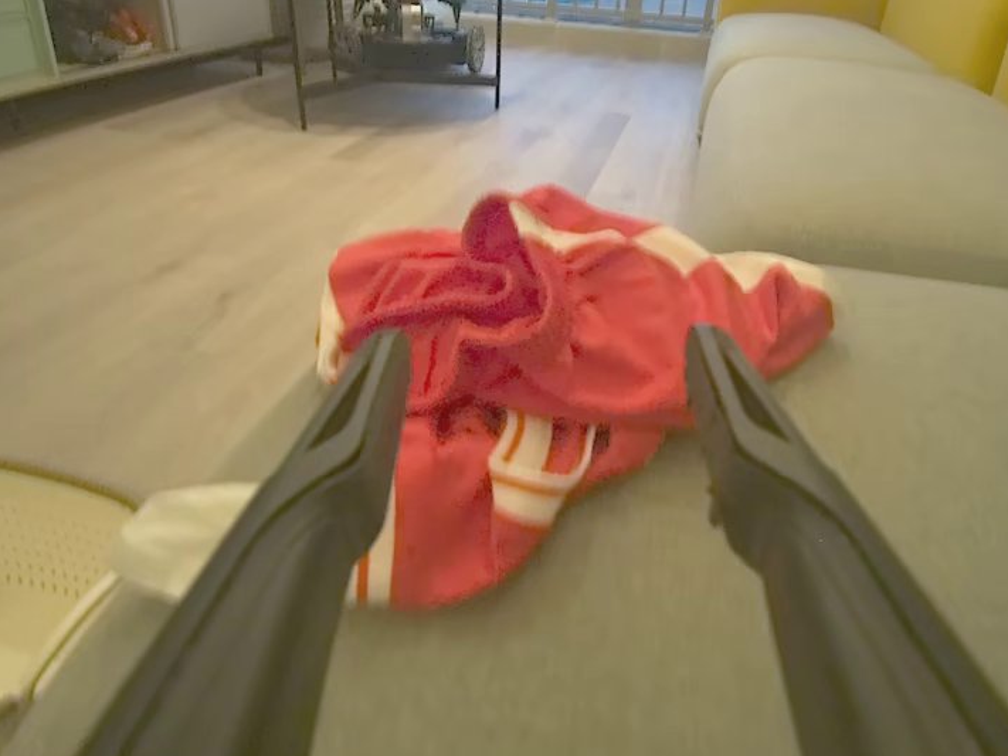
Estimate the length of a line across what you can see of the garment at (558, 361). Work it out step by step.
Real size ≈ 14.4 cm
Opposite edges: (500, 195), (601, 481)
Apparent size = √((601 − 500)² + (481 − 195)²) = 303 px
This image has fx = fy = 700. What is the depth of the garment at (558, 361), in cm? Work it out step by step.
Depth = focal length × real size ÷ apparent size = 700 × 14.4 ÷ 303 = 33.3 cm
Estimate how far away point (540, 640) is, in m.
0.240
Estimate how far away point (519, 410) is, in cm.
30.2
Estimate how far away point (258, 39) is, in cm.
270.1
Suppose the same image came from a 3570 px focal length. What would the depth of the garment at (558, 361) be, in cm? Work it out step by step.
Depth = focal length × real size ÷ apparent size = 3570 × 14.4 ÷ 303 = 169.7 cm
